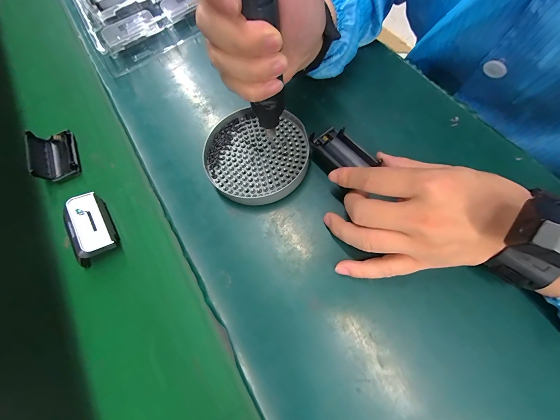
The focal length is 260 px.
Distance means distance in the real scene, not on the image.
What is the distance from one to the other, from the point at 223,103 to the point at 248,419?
33.5 cm

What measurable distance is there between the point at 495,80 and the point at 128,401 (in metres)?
0.462

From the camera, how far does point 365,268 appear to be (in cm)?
22.5

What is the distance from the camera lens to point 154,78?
37.2 centimetres

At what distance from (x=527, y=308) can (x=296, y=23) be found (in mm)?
286

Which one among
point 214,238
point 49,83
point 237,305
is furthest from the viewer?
point 49,83

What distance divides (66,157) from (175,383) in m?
0.319

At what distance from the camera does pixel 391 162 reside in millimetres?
257

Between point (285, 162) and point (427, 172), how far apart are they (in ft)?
0.457

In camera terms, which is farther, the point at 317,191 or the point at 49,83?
the point at 49,83

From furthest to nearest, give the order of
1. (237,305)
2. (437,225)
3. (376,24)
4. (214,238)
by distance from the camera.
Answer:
(376,24) > (214,238) > (237,305) > (437,225)

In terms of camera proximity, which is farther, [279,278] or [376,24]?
[376,24]

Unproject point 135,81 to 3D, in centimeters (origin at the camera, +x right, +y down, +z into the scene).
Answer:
(-20.7, -18.3, 37.4)

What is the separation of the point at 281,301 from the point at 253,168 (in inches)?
5.47

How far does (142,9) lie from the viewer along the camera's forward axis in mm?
370

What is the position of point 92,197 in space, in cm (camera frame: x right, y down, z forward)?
(-21.4, -1.4, 29.9)

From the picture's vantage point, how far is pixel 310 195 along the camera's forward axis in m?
0.273

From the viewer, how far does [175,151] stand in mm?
312

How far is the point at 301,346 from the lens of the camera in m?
0.224

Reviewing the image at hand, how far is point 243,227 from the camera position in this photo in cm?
27.2

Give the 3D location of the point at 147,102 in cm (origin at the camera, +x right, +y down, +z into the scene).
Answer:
(-17.8, -14.4, 35.2)

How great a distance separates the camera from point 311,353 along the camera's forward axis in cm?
22.0

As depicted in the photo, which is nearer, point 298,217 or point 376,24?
point 298,217
